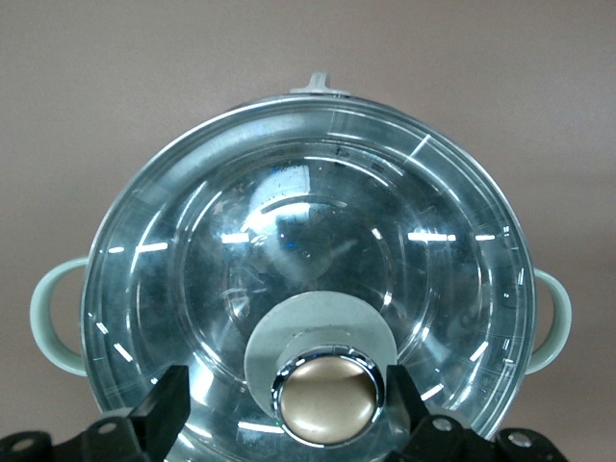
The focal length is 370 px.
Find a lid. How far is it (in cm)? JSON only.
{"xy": [300, 192], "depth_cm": 19.5}
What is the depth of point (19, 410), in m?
0.336
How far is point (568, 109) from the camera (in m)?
0.323
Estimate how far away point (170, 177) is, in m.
0.174
